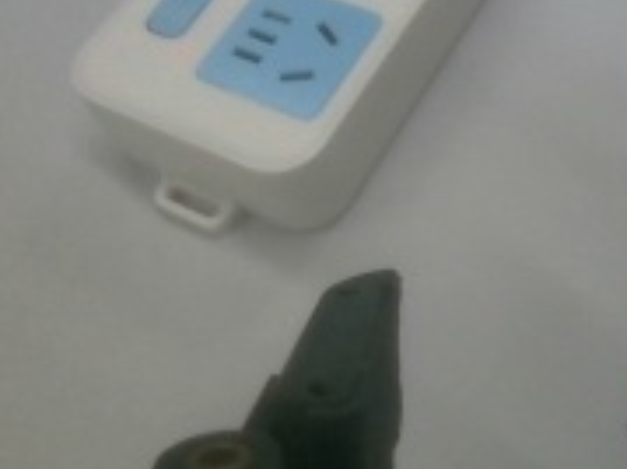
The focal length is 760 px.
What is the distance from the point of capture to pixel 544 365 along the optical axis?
0.543 feet

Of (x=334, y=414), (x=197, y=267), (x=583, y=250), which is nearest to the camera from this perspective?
(x=334, y=414)

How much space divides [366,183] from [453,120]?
30 millimetres

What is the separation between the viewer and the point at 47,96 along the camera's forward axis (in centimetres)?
23.8

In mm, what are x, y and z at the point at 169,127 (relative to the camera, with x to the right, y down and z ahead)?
(-31, -24, 184)

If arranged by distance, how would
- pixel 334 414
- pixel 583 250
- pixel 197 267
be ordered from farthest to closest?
1. pixel 197 267
2. pixel 583 250
3. pixel 334 414

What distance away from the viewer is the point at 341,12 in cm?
18.9

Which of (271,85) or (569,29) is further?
(569,29)

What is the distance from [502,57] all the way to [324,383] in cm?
15.6

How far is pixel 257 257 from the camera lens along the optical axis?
19.6 centimetres

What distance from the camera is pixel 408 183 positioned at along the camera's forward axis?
196mm

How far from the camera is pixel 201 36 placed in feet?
0.639

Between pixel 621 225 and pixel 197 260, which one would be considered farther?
pixel 197 260

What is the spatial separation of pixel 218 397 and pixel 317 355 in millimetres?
103

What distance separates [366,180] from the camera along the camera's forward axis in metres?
0.196

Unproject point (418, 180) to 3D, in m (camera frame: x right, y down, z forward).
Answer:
(0.027, -0.014, 0.196)

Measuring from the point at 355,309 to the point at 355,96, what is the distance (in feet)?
0.306

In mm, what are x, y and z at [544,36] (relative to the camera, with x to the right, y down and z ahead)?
(65, -56, 210)

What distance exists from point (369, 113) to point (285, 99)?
20mm

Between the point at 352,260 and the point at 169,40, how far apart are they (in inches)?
2.71

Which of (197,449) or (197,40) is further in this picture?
(197,40)

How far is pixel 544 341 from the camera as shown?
168 mm

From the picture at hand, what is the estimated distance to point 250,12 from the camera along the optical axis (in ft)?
0.641
